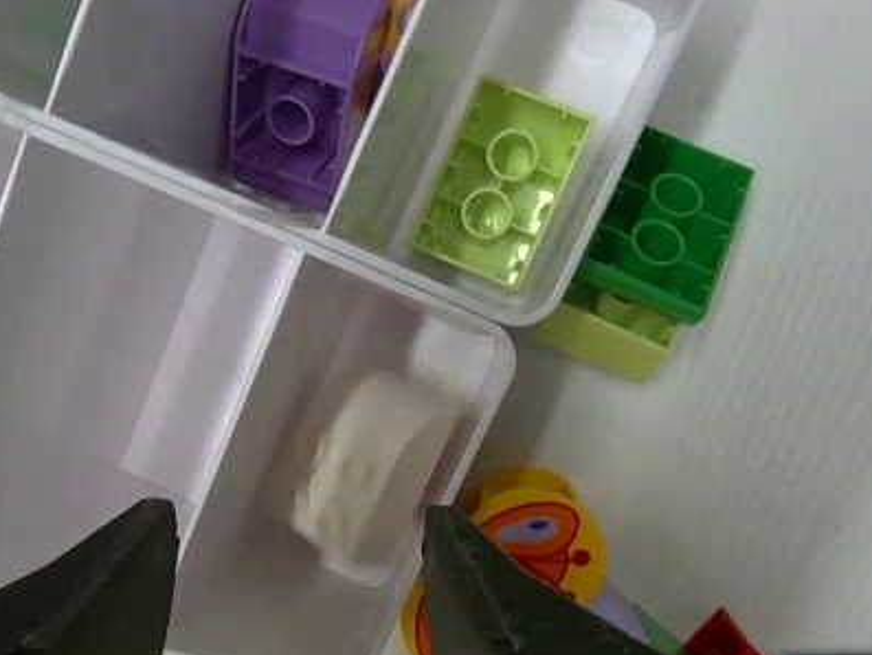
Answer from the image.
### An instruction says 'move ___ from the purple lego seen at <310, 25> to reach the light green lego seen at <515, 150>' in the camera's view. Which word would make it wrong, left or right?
left

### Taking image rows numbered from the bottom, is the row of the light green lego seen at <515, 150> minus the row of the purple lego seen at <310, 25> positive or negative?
negative

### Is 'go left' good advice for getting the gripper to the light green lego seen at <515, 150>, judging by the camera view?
no

